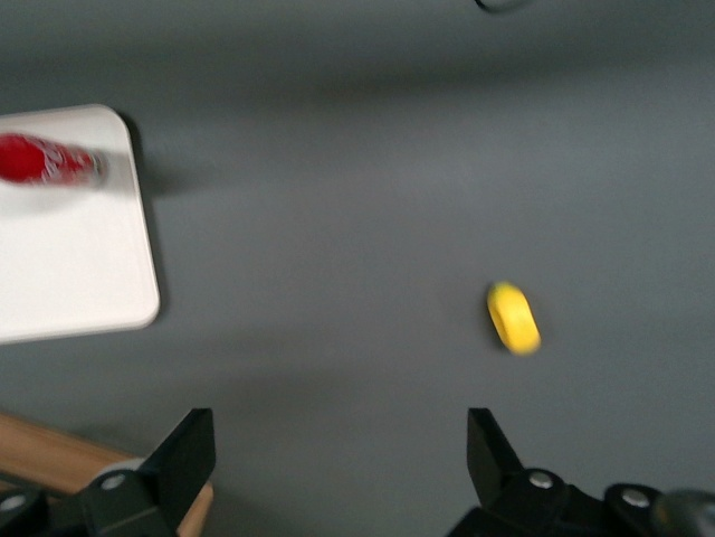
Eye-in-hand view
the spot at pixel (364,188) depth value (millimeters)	533
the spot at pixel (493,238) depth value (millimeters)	544
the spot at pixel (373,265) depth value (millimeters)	546
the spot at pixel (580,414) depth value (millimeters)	581
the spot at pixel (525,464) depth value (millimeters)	590
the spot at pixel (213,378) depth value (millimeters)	563
